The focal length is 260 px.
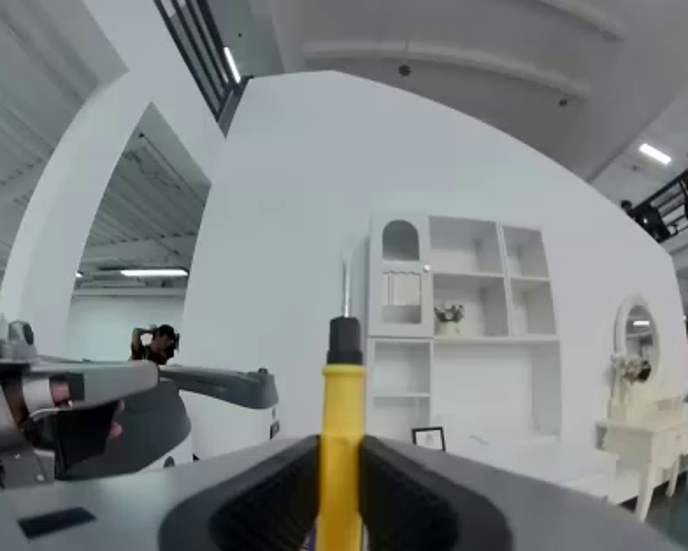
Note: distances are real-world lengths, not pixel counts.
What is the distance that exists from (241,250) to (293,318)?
56.4 centimetres

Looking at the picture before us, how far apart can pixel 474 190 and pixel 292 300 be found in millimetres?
1412

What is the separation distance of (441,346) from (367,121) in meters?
1.73

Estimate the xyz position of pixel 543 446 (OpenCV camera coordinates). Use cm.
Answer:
(91.5, 75.3, 87.7)

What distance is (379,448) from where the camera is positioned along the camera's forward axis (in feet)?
0.30

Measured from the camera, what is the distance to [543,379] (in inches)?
45.22

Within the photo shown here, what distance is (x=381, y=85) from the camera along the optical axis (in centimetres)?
213.8

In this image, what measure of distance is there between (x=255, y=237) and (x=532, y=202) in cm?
192.5

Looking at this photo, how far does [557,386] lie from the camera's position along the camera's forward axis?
3.417 ft

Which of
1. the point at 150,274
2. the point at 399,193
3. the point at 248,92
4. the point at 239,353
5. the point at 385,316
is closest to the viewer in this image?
the point at 385,316

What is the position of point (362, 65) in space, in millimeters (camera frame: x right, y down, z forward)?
(324, -3785, 4163)

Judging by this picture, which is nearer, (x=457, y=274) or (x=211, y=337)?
(x=457, y=274)

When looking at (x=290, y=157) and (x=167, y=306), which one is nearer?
(x=290, y=157)

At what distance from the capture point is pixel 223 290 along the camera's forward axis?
1502mm

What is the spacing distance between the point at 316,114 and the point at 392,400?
213.7cm

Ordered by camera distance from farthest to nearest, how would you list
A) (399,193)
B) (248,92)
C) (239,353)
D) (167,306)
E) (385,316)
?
1. (167,306)
2. (248,92)
3. (399,193)
4. (239,353)
5. (385,316)

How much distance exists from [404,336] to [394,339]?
4.9 centimetres

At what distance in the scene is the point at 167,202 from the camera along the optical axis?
91.17 inches

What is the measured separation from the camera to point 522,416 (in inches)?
46.03

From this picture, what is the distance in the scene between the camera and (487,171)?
1.75 meters

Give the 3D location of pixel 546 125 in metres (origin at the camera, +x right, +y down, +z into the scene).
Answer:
(3.705, -2.876, 3.910)

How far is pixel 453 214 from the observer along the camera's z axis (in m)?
1.34

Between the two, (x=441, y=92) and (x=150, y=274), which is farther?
(x=441, y=92)
